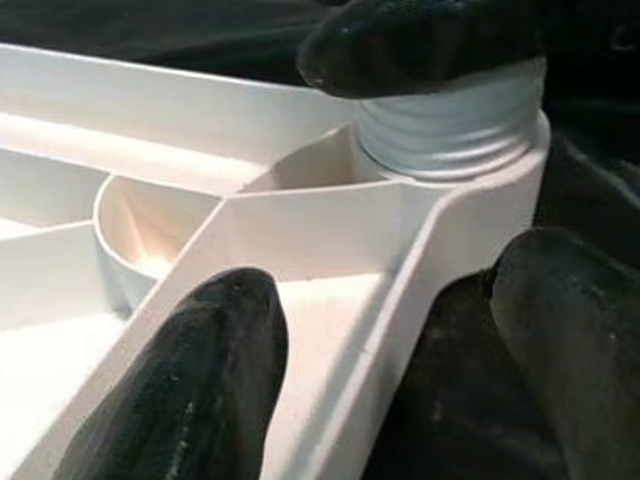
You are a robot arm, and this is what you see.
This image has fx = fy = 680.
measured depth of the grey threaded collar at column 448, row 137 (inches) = 6.3
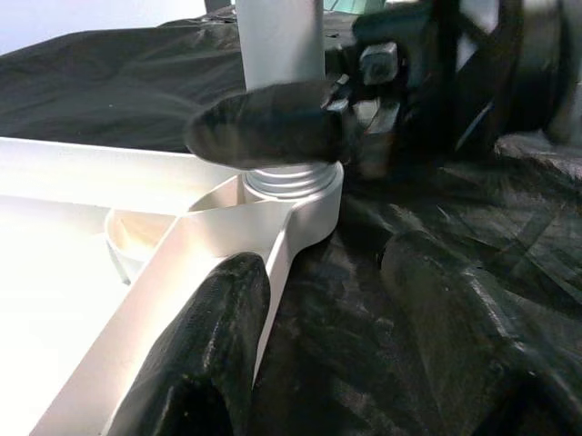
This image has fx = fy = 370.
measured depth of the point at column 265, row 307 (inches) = 4.0
